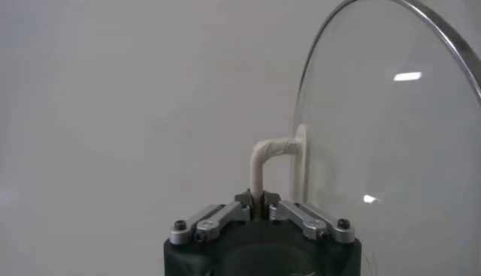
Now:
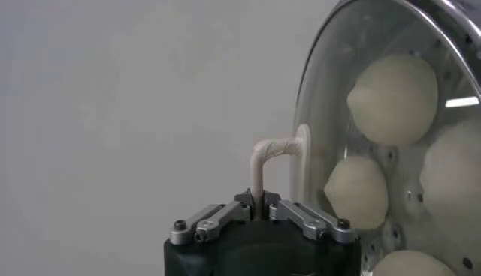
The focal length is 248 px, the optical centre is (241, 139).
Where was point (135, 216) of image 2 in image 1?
[238, 68]
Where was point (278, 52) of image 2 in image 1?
out of view
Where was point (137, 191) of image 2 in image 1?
[240, 46]
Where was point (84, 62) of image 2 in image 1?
out of view
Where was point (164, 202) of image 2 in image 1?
[263, 54]
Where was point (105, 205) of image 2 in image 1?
[213, 60]
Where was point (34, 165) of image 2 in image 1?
[160, 30]
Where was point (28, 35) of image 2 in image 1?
out of view
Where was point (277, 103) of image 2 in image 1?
out of view
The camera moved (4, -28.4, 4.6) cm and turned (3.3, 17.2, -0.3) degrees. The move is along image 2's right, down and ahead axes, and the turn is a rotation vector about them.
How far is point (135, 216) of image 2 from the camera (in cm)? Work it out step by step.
Same point in image 1: (238, 68)
Lens distortion: small
Without the rotation = (238, 68) rotated by (-3.3, -17.2, 0.3) degrees = (162, 80)
Shift in y = 80 - 216 = -136 px
Pixels from centre = 80 - 139 = -59 px
Depth = (focal length * move down - pixels from centre * move ahead) / shift = (248 * (-28.4) - (-59) * 4.6) / (-136) = (-7043.2 - (-271.4)) / (-136) = -6771.8 / (-136) = 49.8 cm
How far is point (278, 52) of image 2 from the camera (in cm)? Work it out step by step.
Same point in image 1: out of view, so can't triangulate
Depth by eye: about 52.2 cm
